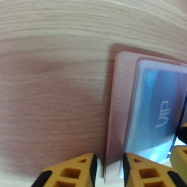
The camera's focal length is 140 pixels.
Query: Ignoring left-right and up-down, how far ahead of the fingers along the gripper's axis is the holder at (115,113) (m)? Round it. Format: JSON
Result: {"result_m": 0.01}
